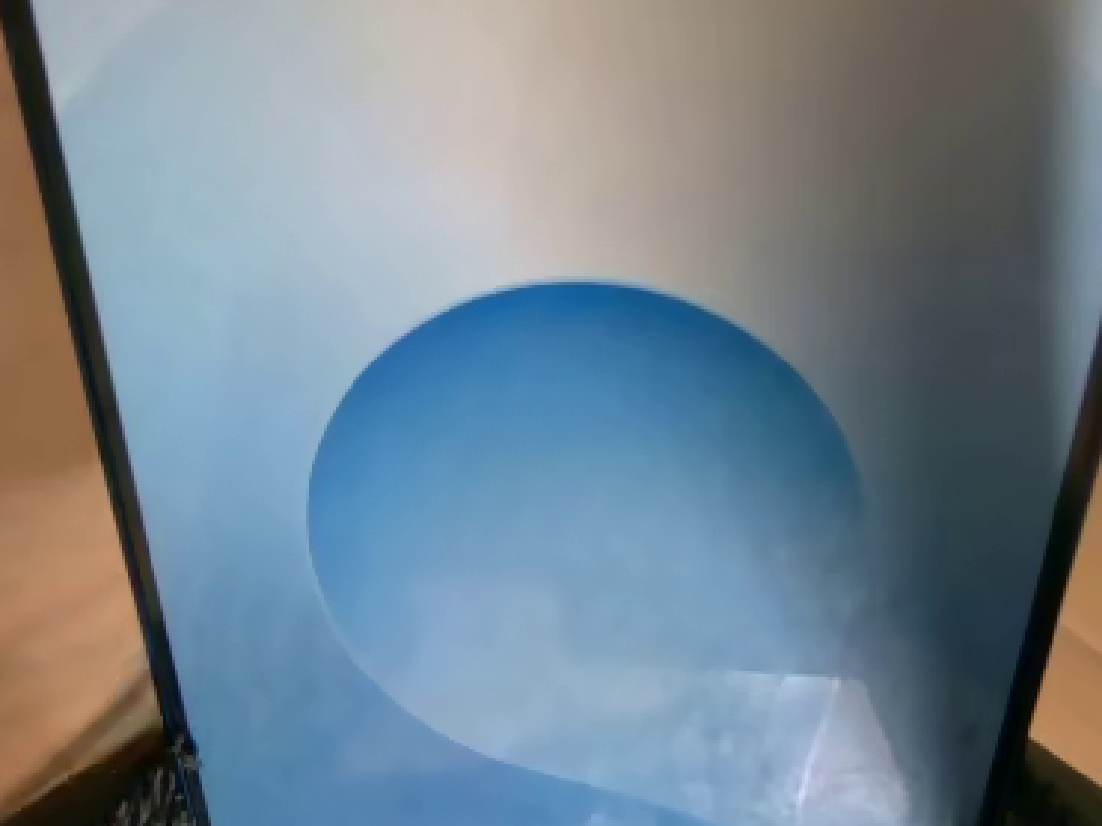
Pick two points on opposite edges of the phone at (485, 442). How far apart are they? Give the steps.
Physical span ~ 7.5 cm
Endpoints: (102, 442), (1100, 442)
Span in pixels = 1100 - 102 = 998 px
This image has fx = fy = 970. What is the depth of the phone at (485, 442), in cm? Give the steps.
Depth = focal length * physical span / span in pixels = 970 * 7.5 / 998 = 7.3 cm
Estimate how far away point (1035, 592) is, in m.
0.076
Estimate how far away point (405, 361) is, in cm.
7.1
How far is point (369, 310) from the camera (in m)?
0.069
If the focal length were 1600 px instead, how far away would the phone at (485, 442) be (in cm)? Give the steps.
Depth = focal length * physical span / span in pixels = 1600 * 7.5 / 998 = 12.0 cm
